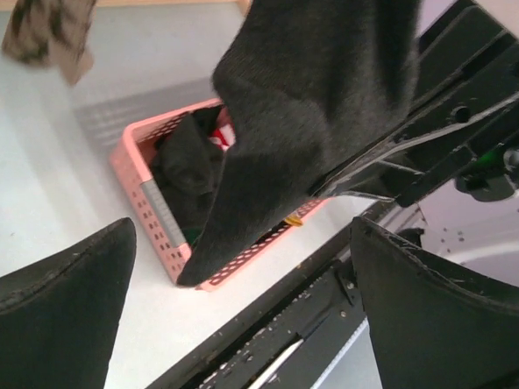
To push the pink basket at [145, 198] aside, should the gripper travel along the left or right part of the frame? left
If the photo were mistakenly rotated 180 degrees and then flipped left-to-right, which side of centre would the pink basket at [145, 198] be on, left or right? left
